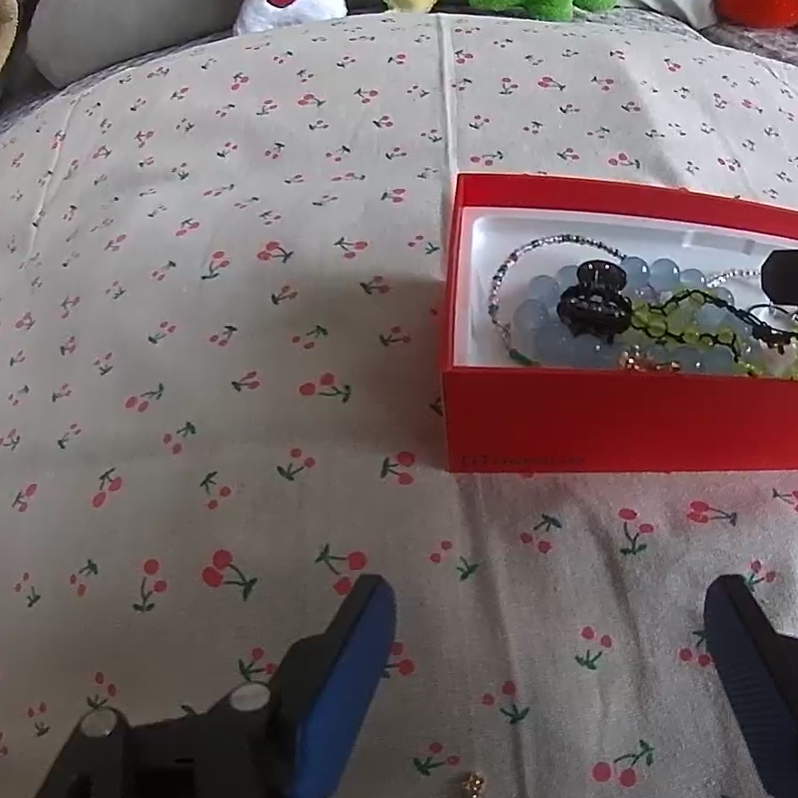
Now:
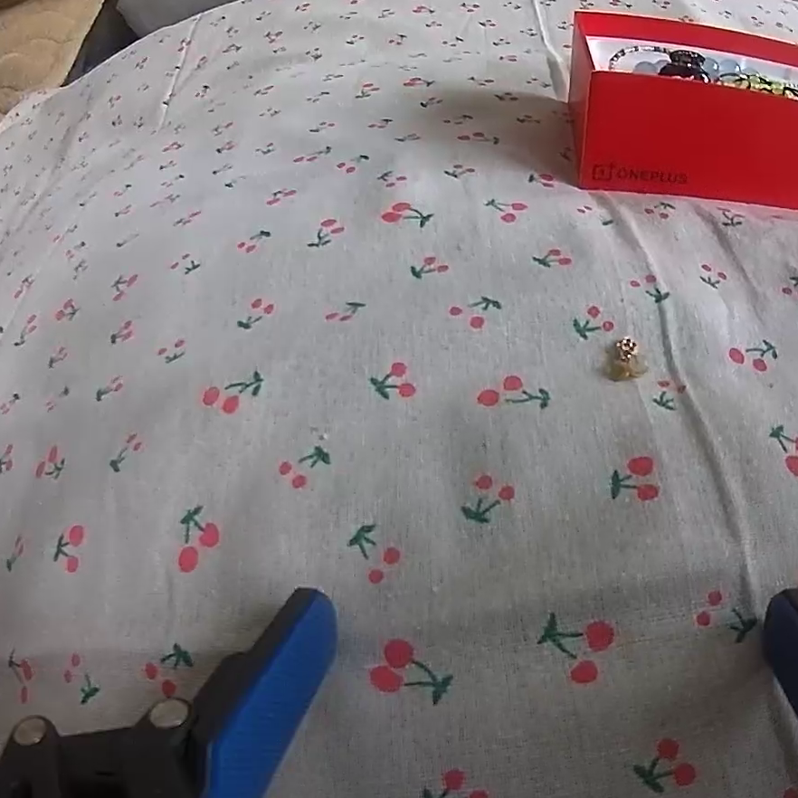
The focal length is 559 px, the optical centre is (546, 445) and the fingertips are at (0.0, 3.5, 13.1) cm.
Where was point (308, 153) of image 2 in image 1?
[140, 391]
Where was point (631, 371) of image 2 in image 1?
out of view
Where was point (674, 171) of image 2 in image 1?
[567, 455]
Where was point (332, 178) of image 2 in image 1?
[157, 465]
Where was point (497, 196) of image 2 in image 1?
[333, 535]
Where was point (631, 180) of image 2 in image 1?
[511, 465]
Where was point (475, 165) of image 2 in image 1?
[316, 449]
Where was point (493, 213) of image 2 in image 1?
[325, 577]
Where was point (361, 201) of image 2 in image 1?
[182, 526]
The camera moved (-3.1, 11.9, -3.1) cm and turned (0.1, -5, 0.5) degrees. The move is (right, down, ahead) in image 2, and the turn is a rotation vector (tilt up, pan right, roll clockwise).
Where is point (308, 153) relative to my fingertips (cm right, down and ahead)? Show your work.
Same point in image 1: (140, 391)
Lens distortion: too large to triangulate
Estimated depth ≈ 22.1 cm
Right of the camera ≈ -11.3 cm
Down from the camera ≈ -13.8 cm
From the fingertips = (right, down, depth) - fingertips = (-11.3, -13.8, 22.1) - (0.0, 3.5, 13.1) = (-11.3, -17.3, 9.0) cm
Between the fingers? no
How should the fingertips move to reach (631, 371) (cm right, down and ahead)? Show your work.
Same point in image 1: out of view, so can't triangulate
Estimated depth ≈ 15.2 cm
Right of the camera = (x - centre x) · depth / focal length = (631 - 546) · 15.2 / 559 = 2.3 cm
Down from the camera = (y - centre y) · depth / focal length = (371 - 445) · 15.2 / 559 = -2.0 cm
From the fingertips = (right, down, depth) - fingertips = (2.3, -2.0, 15.2) - (0.0, 3.5, 13.1) = (2.3, -5.5, 2.1) cm
Between the fingers? no
